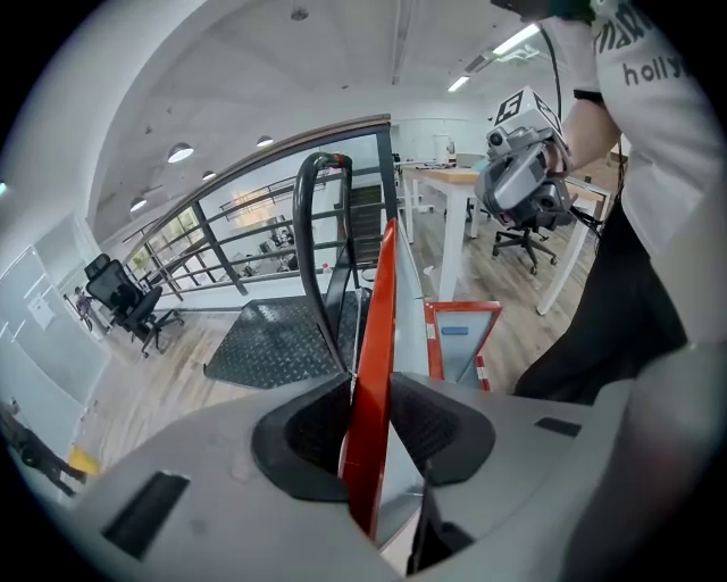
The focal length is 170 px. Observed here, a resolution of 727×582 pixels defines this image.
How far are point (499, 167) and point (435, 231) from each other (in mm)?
2002

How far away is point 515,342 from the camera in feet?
2.451

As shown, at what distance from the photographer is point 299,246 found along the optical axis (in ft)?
0.784

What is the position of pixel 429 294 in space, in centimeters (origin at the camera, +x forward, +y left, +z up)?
(114.4, -43.4, -3.2)

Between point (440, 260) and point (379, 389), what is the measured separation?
1.522 m

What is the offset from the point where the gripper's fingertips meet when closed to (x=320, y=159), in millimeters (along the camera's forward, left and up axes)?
(119, 81, 261)

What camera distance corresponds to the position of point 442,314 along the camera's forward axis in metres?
0.372

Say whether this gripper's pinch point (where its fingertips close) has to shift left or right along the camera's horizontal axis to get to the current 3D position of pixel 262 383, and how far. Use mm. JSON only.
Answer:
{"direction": "left", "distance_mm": 457}

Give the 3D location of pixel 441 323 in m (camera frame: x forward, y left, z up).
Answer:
(0.402, -0.184, -0.082)

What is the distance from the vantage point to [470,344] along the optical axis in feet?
1.464

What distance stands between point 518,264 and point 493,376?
3.817 ft

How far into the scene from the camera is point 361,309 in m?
0.878

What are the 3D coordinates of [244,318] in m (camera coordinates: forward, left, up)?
(0.974, 0.796, -0.186)

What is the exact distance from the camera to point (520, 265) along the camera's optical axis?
1224mm

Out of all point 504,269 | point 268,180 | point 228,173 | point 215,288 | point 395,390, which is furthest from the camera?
point 268,180

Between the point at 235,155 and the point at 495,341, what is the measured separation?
1727 mm

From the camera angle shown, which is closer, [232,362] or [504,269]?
[232,362]

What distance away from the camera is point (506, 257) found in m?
1.347

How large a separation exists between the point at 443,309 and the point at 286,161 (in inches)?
272.40

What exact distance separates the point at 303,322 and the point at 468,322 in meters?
0.773

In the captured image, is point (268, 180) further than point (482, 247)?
Yes

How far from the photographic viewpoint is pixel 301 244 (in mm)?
238

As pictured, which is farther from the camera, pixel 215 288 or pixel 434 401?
pixel 215 288

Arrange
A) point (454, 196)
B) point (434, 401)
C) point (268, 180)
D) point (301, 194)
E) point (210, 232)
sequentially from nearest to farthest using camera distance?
point (434, 401), point (301, 194), point (454, 196), point (210, 232), point (268, 180)

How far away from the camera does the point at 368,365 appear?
0.109 metres

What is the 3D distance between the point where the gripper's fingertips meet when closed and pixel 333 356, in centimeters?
36.4

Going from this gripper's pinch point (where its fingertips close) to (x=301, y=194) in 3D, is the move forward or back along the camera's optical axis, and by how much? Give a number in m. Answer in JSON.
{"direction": "forward", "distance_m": 0.096}
